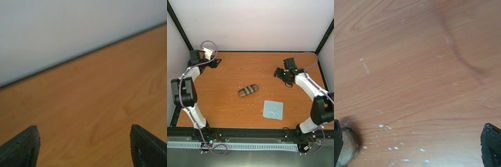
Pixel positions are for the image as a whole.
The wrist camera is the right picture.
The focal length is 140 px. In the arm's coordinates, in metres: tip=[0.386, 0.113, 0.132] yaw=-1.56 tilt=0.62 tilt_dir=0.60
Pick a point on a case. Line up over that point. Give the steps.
Case: pixel (348, 147)
Spot straight below the gripper: (443, 102)
Gap right in the picture ≈ -0.154 m
Gap up in the picture ≈ -0.078 m
Picture right, in the arm's axes = (cos(yaw), sin(yaw)) = (cos(-1.56), sin(-1.56)) = (0.011, -1.000)
Picture up, in the arm's axes = (-sin(yaw), cos(yaw)) = (1.000, 0.011)
Move = gap right × picture right + gap up × picture up = -0.154 × (0.011, -1.000) + (-0.078) × (1.000, 0.011) = (-0.080, 0.153) m
Goal = tip + move = (0.386, 0.113) + (-0.080, 0.153) = (0.306, 0.266) m
Length of the move = √((-0.080)² + 0.153²) = 0.173 m
Lined up before moving (within 0.02 m)? 0.173 ≥ 0.02, so no
